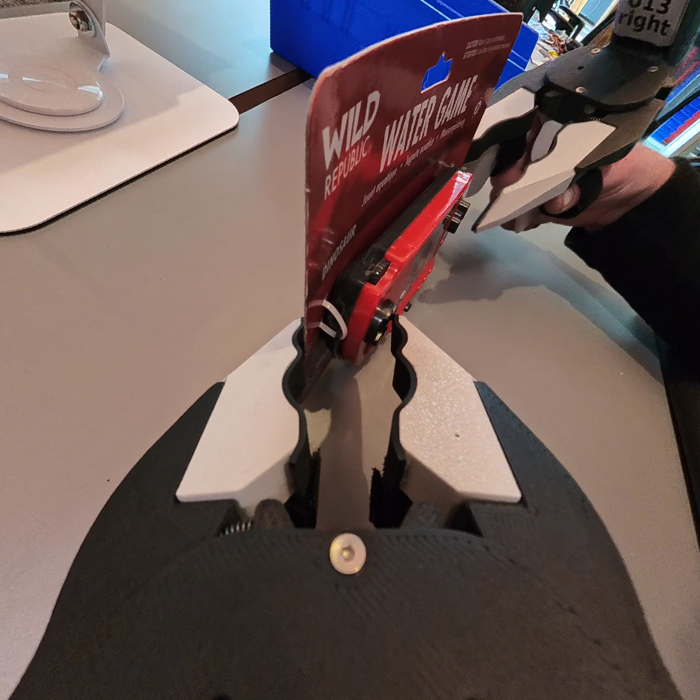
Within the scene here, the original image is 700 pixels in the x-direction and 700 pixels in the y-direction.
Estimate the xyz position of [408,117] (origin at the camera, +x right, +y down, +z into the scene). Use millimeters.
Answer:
(19, -76, 96)

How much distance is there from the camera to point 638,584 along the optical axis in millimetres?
192

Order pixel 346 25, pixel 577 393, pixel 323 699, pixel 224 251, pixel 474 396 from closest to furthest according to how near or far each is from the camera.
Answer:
1. pixel 323 699
2. pixel 474 396
3. pixel 224 251
4. pixel 577 393
5. pixel 346 25

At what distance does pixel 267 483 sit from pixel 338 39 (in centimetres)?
43.3

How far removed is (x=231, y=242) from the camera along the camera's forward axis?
0.679 feet

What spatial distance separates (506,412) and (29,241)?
0.810 ft

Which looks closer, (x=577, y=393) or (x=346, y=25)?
(x=577, y=393)

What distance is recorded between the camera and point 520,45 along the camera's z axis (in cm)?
39.7

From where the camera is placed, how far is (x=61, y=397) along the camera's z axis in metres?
0.136

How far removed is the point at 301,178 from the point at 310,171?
228 mm

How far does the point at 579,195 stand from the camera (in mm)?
208

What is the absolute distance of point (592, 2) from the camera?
12.151 ft

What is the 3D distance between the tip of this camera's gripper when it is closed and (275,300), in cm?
7.0

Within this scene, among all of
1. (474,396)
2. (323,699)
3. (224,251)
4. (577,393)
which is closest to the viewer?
(323,699)

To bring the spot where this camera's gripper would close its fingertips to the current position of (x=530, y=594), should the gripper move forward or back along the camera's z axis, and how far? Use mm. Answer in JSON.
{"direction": "back", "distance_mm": 107}

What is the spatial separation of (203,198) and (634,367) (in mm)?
428

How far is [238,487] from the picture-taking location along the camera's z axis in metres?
0.063

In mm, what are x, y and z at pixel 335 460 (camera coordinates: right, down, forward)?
(-8, 62, 164)

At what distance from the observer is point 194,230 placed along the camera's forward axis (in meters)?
0.201

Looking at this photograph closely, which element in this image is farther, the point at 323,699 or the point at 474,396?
the point at 474,396

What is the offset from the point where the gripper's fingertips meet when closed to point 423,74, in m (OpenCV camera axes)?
(0.022, -0.068, -0.062)

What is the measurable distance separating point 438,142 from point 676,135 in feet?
18.300

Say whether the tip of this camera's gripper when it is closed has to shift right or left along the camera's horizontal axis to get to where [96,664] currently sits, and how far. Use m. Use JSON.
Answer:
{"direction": "left", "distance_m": 0.033}

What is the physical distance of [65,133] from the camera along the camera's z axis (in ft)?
0.645

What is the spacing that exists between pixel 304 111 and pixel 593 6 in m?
6.129

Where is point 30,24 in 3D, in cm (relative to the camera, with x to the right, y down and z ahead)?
(-25.0, -25.4, 23.0)
